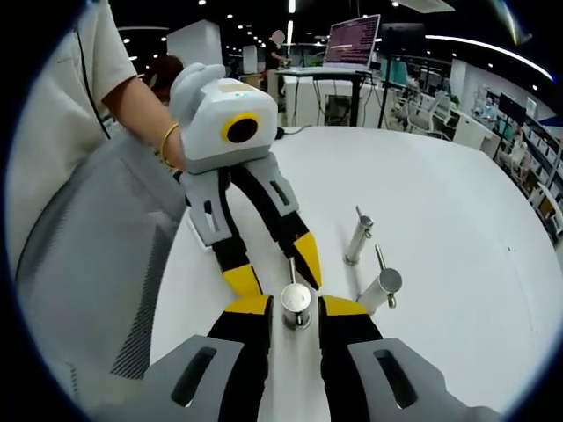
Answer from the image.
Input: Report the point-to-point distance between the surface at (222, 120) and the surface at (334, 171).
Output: 25.2 cm
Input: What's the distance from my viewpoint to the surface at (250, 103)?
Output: 10.3 cm
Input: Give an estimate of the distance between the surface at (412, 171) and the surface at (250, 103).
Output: 36.1 cm
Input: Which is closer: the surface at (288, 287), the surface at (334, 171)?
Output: The surface at (288, 287)
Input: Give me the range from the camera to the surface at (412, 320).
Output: 13.8 cm
